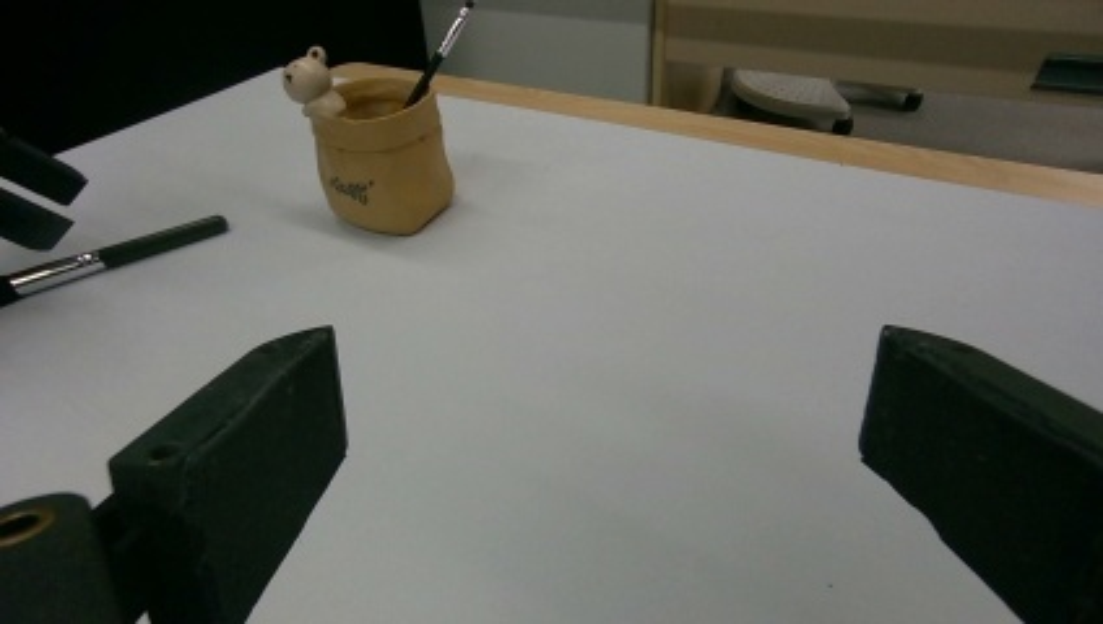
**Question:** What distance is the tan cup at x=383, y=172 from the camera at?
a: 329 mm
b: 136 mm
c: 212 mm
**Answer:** a

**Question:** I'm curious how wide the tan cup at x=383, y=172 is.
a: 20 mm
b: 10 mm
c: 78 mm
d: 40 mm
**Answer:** c

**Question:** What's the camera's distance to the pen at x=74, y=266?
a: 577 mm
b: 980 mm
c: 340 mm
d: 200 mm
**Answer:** c

